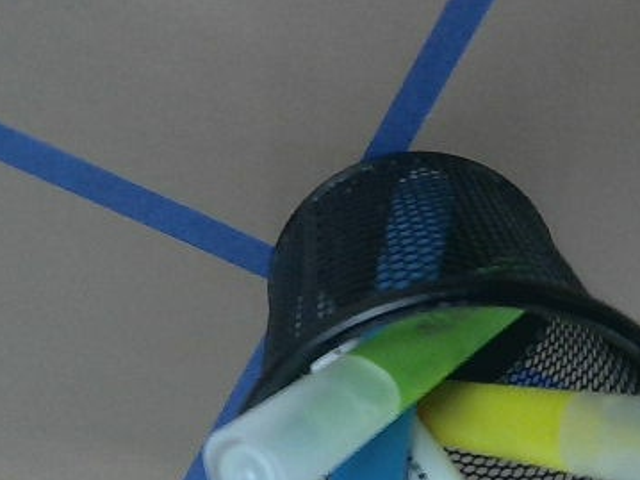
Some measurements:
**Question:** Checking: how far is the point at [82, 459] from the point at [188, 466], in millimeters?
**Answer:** approximately 34mm

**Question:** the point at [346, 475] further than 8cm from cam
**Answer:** yes

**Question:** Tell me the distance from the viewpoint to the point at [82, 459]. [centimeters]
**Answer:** approximately 25.9cm

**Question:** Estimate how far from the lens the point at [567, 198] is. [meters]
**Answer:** approximately 0.227m

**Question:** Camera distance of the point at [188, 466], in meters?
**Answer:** approximately 0.260m

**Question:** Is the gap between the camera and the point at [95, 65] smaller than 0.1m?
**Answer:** no

